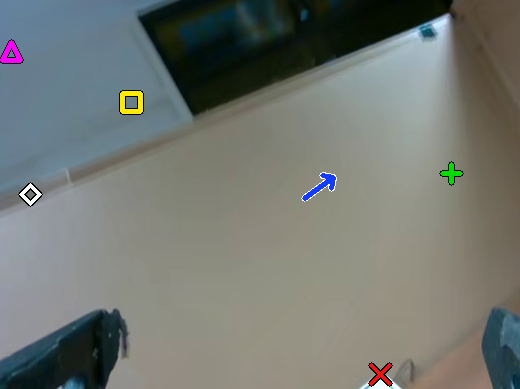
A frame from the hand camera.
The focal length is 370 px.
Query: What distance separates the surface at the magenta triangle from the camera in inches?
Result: 87.4
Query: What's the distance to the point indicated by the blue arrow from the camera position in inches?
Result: 34.3
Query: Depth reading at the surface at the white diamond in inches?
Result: 30.1
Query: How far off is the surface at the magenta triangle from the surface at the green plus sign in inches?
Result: 94.9
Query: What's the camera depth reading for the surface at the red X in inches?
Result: 32.0
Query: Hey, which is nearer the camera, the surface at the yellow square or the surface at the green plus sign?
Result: surface at the green plus sign
